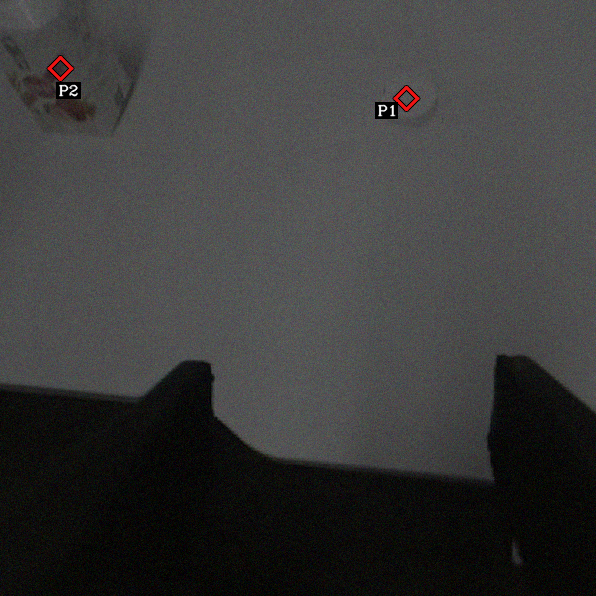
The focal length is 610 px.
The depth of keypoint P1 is 0.426m.
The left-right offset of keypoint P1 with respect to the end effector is 0.044m to the right.
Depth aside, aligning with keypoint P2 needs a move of 0.175m to the left and 0.032m up.
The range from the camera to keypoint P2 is 0.380m.
